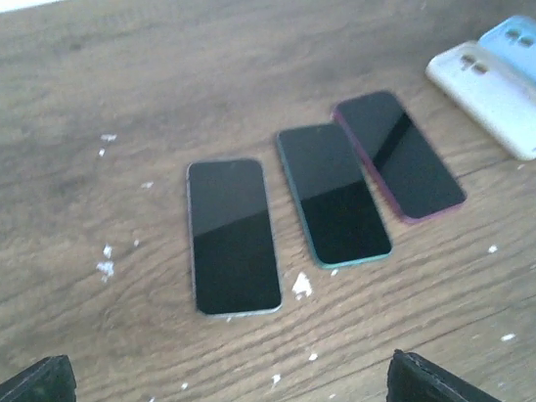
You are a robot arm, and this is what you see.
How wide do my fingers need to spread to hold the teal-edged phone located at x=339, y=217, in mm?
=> 71 millimetres.
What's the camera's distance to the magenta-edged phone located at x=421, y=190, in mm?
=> 354 millimetres.
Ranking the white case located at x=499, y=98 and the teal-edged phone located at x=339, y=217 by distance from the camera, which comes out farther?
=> The white case.
